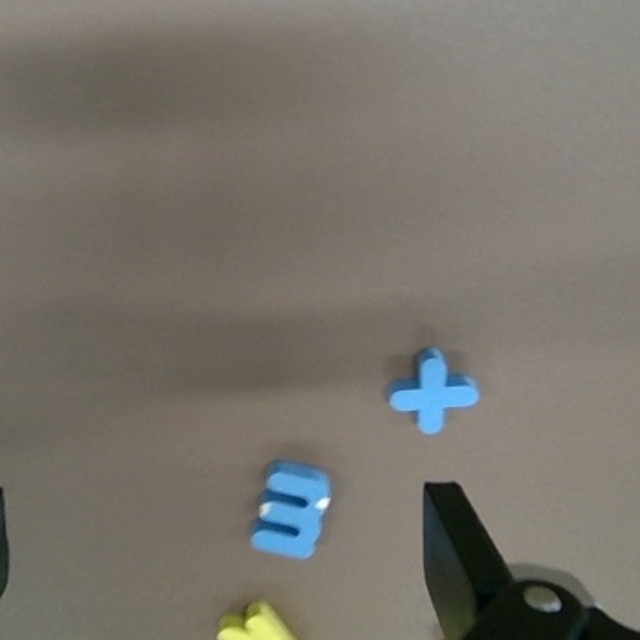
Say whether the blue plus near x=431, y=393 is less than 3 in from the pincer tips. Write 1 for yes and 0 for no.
0
